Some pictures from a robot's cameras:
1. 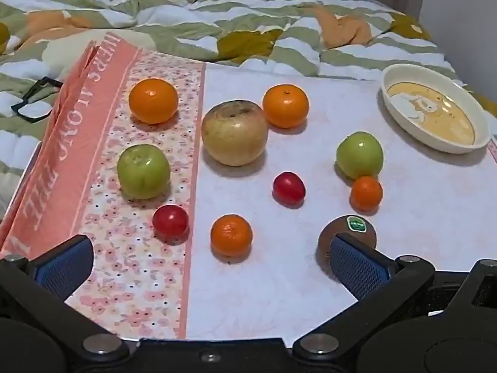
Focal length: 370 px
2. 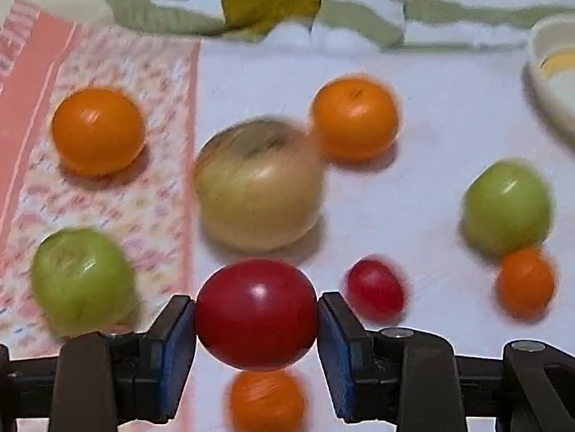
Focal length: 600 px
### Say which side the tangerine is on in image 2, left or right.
left

